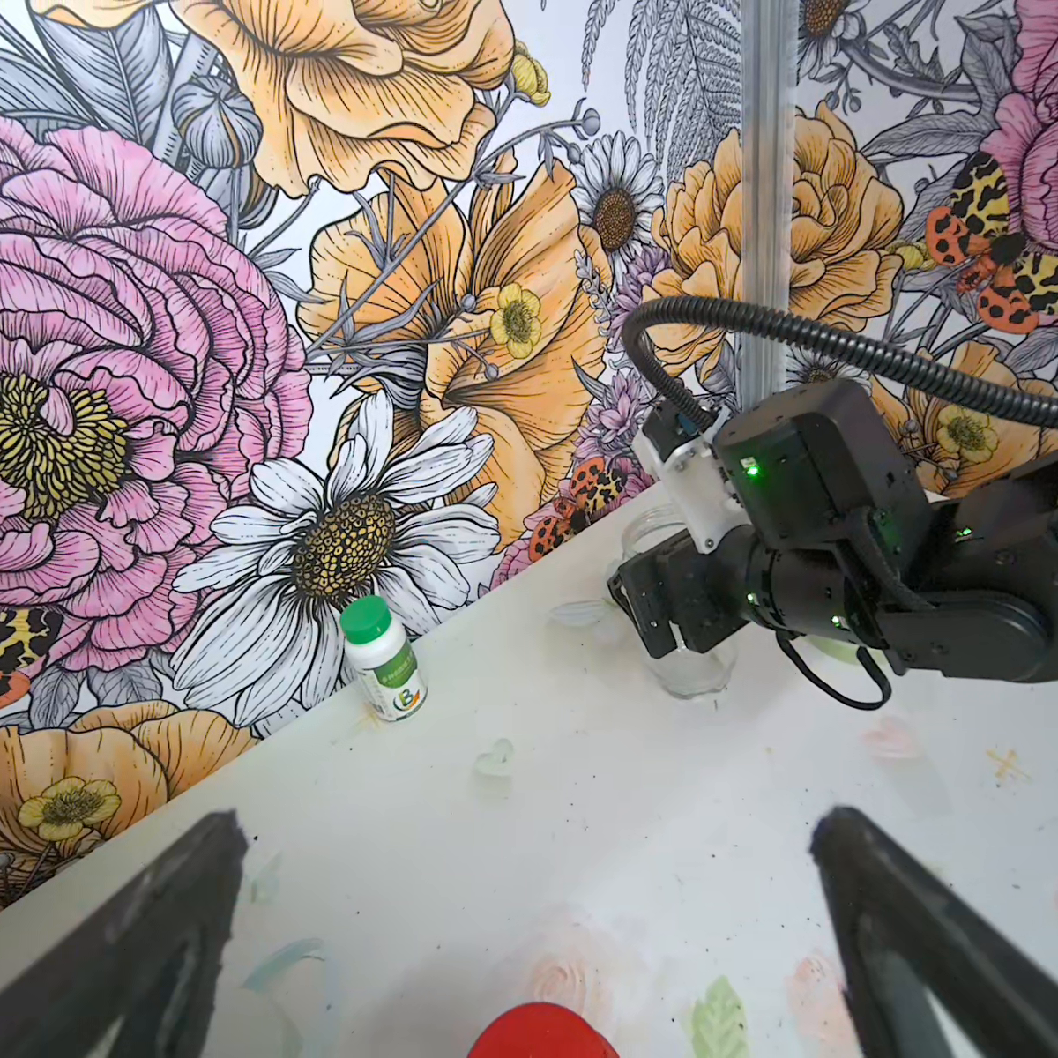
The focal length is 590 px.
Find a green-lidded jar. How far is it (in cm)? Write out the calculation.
Position in the image: (376, 641)
Edge pixels: (354, 601), (410, 713)
Size in the image = sqrt((410 - 354)**2 + (713 - 601)**2) = 125 px
Actual size ~ 10.7 cm
Depth = focal length * actual size / size in the image = 590 * 10.7 / 125 = 50.5 cm
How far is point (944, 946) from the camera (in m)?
0.07
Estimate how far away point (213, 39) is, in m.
0.37
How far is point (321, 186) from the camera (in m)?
0.43
